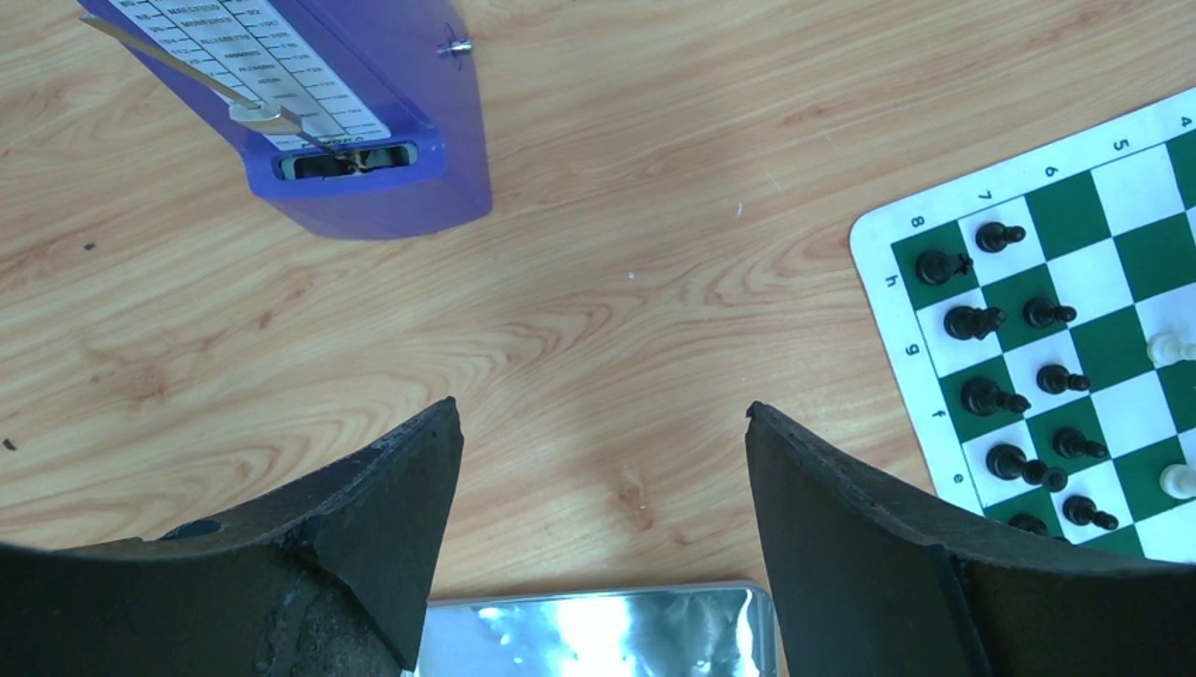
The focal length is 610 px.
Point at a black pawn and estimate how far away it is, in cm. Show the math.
Position in the image: (999, 236)
Edge pixels: (976, 236), (1024, 236)
Size in pixels = 1024 − 976 = 48 px
Real size ≈ 2.2 cm
Distance = focal length × real size ÷ size in pixels = 610 × 2.2 ÷ 48 = 28.0 cm
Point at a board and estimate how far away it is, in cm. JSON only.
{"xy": [1097, 191], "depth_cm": 31.2}
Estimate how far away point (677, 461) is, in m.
0.317
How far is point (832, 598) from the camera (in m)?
0.095
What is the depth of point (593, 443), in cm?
31.6
